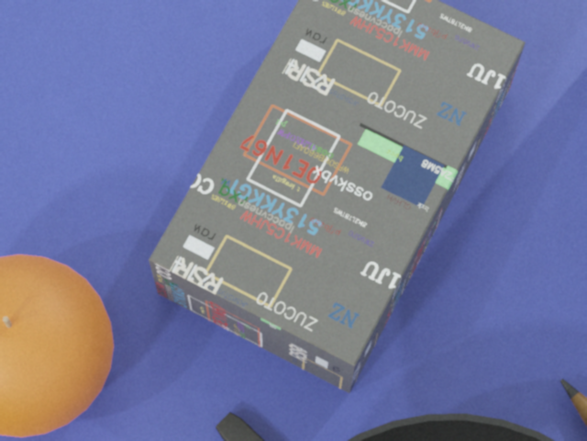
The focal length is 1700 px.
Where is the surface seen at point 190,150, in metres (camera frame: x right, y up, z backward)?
(-0.050, 0.034, -0.830)

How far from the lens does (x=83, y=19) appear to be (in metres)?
0.851

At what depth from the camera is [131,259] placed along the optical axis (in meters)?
0.813

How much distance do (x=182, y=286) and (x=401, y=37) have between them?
0.501 feet

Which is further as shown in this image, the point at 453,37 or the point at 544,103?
the point at 544,103

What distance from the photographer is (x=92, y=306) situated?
74.8cm

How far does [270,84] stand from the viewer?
776 mm

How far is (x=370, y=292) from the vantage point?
74.7 centimetres

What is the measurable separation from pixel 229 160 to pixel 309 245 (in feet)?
0.176

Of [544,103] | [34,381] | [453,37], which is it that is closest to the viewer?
[34,381]

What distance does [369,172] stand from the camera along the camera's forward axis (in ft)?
2.507

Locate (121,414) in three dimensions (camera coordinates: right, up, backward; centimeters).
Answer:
(-8.0, -9.0, -79.1)

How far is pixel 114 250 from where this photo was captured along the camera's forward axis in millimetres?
815

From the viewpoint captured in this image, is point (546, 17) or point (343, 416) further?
point (546, 17)

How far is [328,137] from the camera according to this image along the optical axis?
76.9 cm

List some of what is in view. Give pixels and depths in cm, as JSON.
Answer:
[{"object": "box", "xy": [335, 176], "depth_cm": 76.3}]

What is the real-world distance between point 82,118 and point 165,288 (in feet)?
0.340

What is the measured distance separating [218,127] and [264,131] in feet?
0.225
